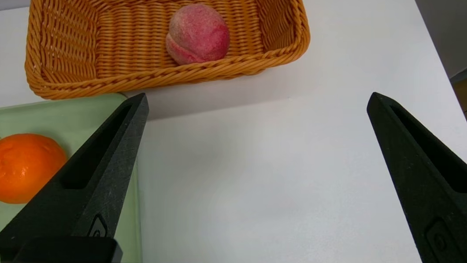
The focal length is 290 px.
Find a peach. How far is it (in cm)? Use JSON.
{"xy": [198, 33], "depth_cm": 30.5}
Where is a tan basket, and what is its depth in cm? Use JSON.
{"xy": [80, 20], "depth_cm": 37.0}
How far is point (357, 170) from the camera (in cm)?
33.4
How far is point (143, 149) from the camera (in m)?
0.351
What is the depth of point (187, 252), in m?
0.312
